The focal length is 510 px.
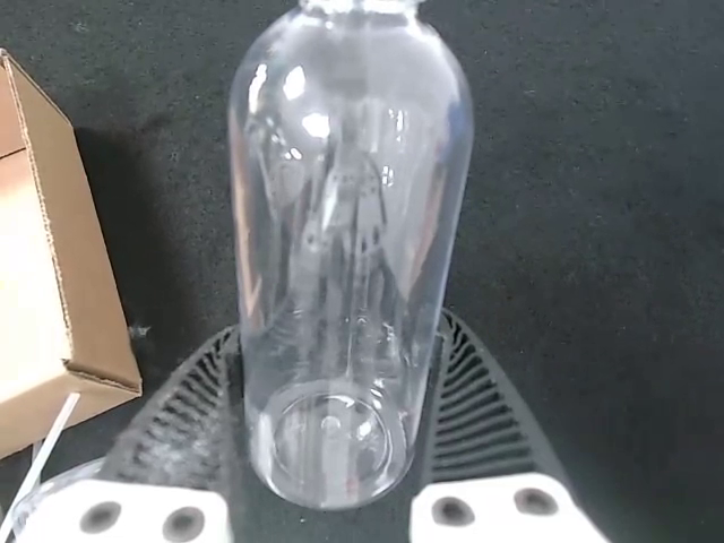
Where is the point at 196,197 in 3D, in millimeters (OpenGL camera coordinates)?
(-79, 34, -255)

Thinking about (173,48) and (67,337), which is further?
(173,48)

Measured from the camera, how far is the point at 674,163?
0.234 m

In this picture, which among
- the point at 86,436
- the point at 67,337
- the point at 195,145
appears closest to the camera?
the point at 67,337

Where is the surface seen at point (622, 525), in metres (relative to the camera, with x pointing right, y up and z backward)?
(0.096, -0.093, -0.185)

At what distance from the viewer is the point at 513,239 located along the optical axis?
230 mm

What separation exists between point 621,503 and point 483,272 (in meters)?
0.101

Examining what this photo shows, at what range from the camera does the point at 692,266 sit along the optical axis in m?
0.217

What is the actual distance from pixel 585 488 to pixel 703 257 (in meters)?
0.109

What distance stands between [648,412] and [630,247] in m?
0.069

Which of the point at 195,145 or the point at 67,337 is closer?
the point at 67,337

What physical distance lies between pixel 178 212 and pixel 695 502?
0.814 feet

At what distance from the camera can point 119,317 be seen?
227 millimetres

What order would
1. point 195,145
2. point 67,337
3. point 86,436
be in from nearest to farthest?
point 67,337 < point 86,436 < point 195,145

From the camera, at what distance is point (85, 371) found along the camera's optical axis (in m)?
0.181

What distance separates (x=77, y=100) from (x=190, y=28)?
75 millimetres

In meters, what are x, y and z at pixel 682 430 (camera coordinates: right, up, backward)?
(0.124, -0.062, -0.195)

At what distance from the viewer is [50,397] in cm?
17.7

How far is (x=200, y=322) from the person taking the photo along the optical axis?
229 millimetres

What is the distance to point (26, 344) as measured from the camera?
0.764 feet

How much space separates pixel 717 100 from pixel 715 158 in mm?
32

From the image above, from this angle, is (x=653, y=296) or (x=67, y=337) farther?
(x=653, y=296)

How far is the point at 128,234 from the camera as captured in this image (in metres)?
0.250
